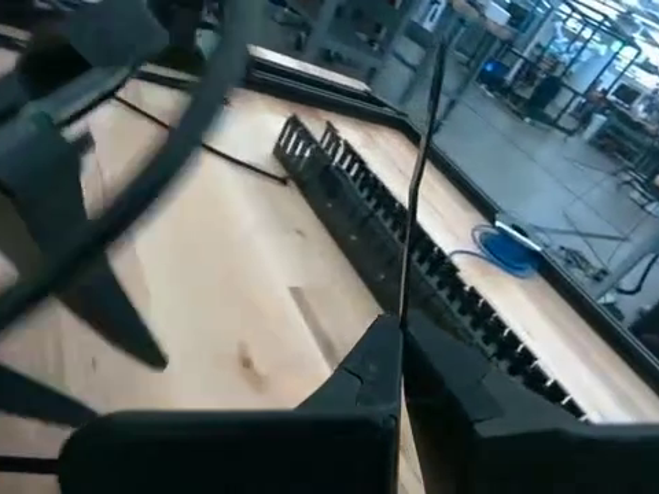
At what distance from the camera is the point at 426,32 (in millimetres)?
3075

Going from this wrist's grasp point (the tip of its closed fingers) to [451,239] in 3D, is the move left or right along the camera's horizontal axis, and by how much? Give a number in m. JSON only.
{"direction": "right", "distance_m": 0.119}

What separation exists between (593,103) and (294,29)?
2.367m

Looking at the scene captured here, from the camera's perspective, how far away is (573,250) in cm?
292.9

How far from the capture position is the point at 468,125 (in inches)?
144.12

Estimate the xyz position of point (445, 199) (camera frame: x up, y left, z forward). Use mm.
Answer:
(61, -151, 570)

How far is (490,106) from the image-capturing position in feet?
11.515

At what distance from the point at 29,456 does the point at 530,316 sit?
0.407 m

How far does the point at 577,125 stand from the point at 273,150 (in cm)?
366.2

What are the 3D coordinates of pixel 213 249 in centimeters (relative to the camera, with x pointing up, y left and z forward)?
(-0.1, 7.8, 30.5)

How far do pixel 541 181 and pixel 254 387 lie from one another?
353.6 cm

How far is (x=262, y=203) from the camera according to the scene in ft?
1.220

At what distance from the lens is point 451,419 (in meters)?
0.067

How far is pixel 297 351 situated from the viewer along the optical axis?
269 mm

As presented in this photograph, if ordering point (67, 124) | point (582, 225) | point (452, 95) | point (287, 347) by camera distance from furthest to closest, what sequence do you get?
point (452, 95) > point (582, 225) > point (287, 347) > point (67, 124)

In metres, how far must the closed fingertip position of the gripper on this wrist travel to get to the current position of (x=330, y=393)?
0.046

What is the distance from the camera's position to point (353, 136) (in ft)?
1.940

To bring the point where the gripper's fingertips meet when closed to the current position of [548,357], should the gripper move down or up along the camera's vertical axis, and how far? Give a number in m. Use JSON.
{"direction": "down", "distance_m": 0.081}

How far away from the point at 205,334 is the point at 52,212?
132 millimetres

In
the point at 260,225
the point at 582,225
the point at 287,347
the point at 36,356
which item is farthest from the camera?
the point at 582,225

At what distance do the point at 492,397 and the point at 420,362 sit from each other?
0.77 inches

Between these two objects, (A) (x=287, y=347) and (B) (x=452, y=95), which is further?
(B) (x=452, y=95)

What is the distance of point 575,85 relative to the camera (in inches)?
132.64

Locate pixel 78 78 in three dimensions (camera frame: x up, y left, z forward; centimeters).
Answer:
(4.7, 7.0, 12.8)

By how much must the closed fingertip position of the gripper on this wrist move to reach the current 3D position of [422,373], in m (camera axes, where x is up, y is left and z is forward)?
(-0.004, 0.000, -0.027)

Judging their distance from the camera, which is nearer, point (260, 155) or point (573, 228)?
point (260, 155)

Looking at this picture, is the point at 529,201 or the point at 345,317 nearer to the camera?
the point at 345,317
